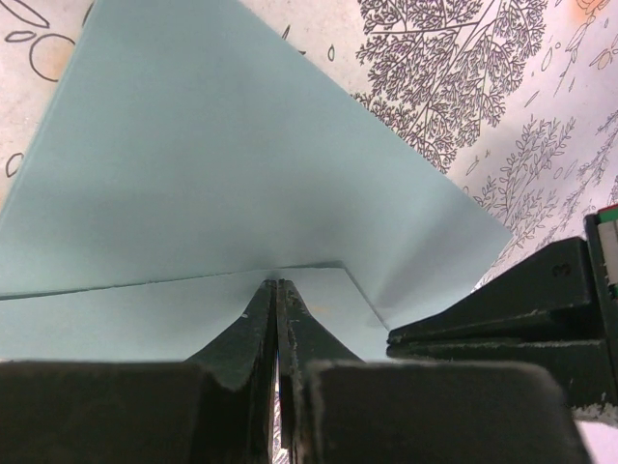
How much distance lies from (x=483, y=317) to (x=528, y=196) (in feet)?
0.34

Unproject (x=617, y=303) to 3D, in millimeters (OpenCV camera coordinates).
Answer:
(84, 19, 119)

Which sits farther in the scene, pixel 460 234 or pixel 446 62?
pixel 460 234

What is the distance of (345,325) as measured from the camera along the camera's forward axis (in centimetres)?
19.1

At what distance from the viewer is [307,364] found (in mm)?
75

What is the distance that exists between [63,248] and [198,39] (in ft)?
0.20

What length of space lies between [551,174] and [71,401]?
244mm

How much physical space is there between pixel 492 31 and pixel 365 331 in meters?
0.13

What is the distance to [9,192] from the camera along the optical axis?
0.09 metres

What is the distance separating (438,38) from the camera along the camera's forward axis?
0.14m

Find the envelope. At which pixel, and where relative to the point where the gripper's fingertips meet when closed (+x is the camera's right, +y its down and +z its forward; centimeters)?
(204, 164), offset (-1.7, -3.8, -3.5)

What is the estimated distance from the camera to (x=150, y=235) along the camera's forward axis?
11.5cm

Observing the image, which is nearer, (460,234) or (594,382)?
(594,382)

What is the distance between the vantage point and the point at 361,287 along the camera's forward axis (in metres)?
0.18

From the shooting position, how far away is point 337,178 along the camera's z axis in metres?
0.14

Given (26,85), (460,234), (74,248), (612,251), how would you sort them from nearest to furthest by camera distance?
(26,85) < (74,248) < (612,251) < (460,234)

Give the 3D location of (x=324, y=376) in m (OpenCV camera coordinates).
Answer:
(0.001, 0.011, 0.033)

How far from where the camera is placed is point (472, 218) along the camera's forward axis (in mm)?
204
